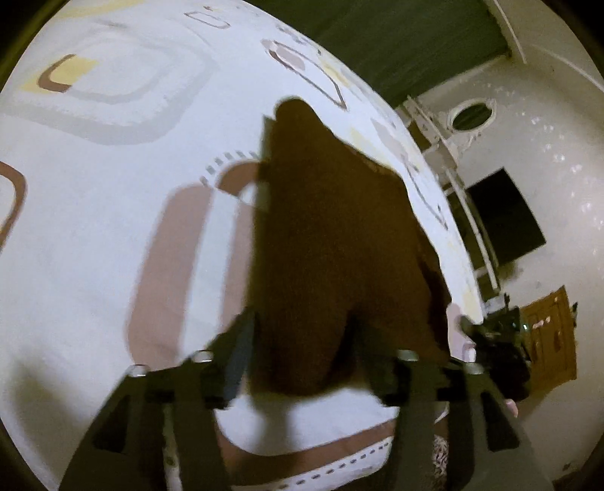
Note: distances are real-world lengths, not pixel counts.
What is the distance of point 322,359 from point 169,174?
13.8 centimetres

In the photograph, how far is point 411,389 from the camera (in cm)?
5.9

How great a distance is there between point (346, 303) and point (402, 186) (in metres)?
0.209

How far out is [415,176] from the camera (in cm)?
62.2

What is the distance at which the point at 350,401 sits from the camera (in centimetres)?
13.8

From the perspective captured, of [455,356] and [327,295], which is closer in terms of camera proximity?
[327,295]

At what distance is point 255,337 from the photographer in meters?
0.113

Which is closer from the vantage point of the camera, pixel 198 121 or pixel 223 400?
pixel 223 400

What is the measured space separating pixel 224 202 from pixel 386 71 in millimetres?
3190

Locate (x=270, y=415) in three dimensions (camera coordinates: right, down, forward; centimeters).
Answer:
(-1.8, 8.8, 10.0)

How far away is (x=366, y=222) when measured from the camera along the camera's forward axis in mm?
162

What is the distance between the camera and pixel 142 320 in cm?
8.2

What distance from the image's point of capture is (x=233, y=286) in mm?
122

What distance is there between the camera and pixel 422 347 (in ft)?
0.519

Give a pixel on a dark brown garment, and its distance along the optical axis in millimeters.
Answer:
(332, 242), 135 millimeters

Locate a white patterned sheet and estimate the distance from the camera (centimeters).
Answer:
(113, 234), 8.6 centimeters

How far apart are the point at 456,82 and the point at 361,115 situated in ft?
10.915

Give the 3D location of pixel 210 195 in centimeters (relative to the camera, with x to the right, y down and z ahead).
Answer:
(-5.9, -3.6, 13.5)

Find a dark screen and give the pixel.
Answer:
(506, 223)

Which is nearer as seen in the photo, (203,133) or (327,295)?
(327,295)

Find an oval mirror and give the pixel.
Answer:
[472, 113]
